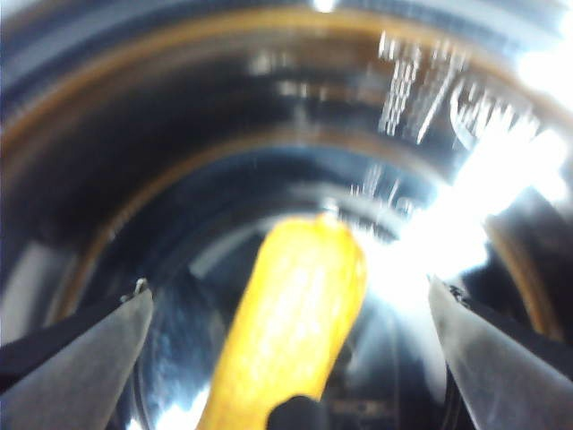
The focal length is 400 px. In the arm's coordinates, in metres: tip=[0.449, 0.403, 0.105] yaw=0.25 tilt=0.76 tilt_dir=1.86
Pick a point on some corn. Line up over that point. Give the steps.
Corn: pixel (300, 313)
Spot straight below the gripper: (293, 291)
Offset right in the picture ≈ 0.002 m
Offset up in the picture ≈ -0.008 m
Picture right, in the arm's axes = (cos(yaw), sin(yaw)) = (cos(0.25), sin(0.25)) = (0.969, 0.247)
Picture up, in the arm's axes = (-sin(yaw), cos(yaw)) = (-0.247, 0.969)
Move = offset right × picture right + offset up × picture up = 0.002 × (0.969, 0.247) + (-0.008) × (-0.247, 0.969) = (0.004, -0.007) m
New position = tip + move = (0.449, 0.403) + (0.004, -0.007) = (0.453, 0.396) m
Distance to move = √(0.004² + (-0.007)²) = 0.008 m
Lined up before moving (within 0.02 m)? 0.008 < 0.02, so yes
